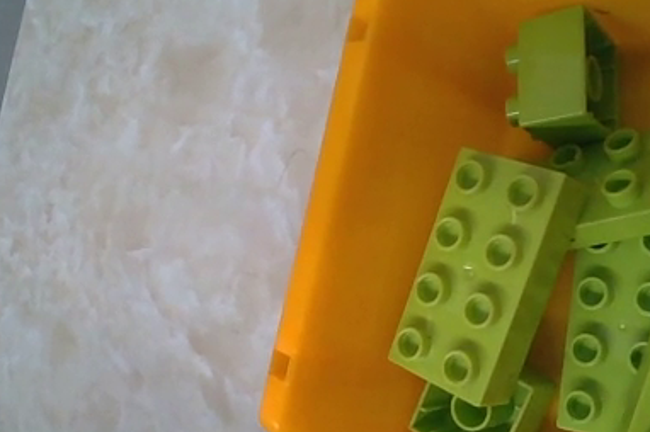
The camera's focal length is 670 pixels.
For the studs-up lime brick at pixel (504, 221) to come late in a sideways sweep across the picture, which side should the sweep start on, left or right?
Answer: left
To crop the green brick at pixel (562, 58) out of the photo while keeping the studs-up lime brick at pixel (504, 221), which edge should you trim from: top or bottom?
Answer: top
